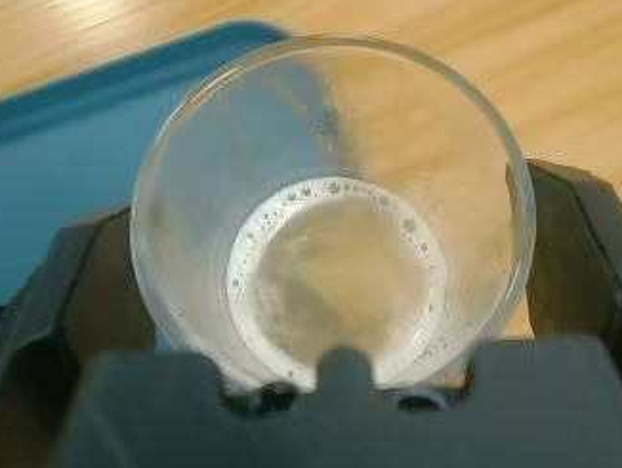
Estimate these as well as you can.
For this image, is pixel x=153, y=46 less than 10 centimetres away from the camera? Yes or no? No
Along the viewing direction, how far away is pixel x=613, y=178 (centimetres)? Estimated at 23.7 centimetres.
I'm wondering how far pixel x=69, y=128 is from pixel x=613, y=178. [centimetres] Around 24.7 centimetres.
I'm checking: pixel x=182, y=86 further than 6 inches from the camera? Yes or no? Yes
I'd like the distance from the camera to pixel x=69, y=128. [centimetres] 27.1 centimetres.
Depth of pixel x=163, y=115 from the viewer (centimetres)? Roughly 26.7 centimetres from the viewpoint.
